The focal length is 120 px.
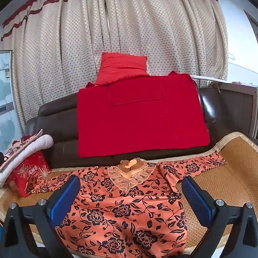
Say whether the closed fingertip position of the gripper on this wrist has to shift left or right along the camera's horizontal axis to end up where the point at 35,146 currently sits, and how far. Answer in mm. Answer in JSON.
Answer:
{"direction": "left", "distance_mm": 506}

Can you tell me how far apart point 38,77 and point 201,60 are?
1.69 metres

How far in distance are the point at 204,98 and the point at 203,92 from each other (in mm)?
67

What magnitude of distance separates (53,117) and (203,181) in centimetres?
110.2

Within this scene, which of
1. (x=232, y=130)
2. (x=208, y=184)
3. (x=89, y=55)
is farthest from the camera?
(x=89, y=55)

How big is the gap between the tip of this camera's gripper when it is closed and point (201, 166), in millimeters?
583

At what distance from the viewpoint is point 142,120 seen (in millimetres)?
808

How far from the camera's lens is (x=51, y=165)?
0.70 meters

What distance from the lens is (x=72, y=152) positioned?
2.514ft

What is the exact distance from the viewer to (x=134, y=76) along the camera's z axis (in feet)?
2.92

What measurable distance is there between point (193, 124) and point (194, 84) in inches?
13.92

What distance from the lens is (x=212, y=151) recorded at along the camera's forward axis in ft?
2.21

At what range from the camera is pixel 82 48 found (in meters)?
0.89

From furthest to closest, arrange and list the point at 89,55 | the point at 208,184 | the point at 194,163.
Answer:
the point at 89,55 → the point at 194,163 → the point at 208,184

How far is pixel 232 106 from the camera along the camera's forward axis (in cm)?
79.6

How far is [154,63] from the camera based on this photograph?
102.7cm

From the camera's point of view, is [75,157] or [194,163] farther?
[75,157]

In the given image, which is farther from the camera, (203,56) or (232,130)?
(203,56)

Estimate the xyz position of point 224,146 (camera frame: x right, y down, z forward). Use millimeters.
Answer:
(633, 99, 617)

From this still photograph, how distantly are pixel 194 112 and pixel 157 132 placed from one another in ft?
1.12

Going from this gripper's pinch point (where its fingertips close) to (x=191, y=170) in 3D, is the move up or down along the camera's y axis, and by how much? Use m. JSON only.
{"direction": "down", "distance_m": 0.154}

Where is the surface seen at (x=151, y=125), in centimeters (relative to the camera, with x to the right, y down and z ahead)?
(14.5, -2.4, 79.8)

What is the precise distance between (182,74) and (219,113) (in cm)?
47.3

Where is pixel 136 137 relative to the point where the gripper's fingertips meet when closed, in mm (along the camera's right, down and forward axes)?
(49, 7, 661)

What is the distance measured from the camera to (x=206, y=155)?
64.0 cm

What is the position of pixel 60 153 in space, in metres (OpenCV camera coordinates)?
(-0.488, 0.168, 0.762)

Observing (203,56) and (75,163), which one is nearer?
(75,163)
